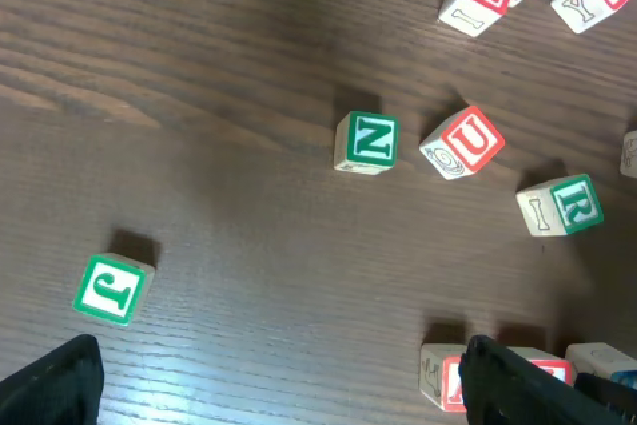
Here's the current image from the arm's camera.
Which side of the cube seen at <369, 131>, right or left, should a spoon go if it must sit between the cube seen at <369, 131> and the block seen at <119, 275> in the picture?
left
If this shot were displayed unmirrored, unlike a selfie preview, is the block seen at <119, 275> on the right or left of the cube seen at <369, 131>?
left
Pulling a blind down over this picture from the top, which disappears first: the cube seen at <369, 131> or the block seen at <119, 275>?
the cube
